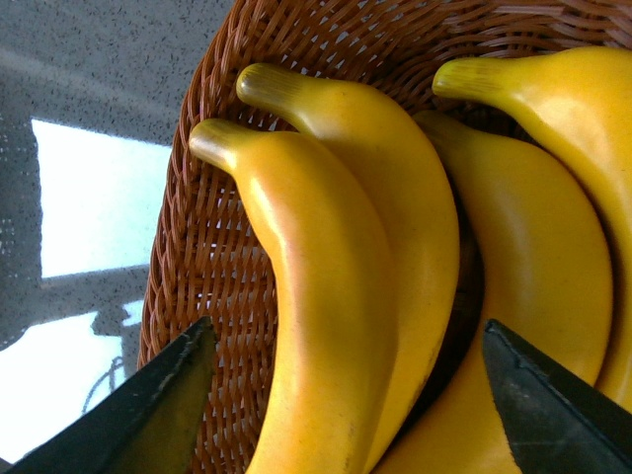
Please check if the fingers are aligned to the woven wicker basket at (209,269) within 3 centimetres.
no
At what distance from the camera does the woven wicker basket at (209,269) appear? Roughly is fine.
Around 18 centimetres.
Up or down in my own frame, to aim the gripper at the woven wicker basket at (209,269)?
Down.
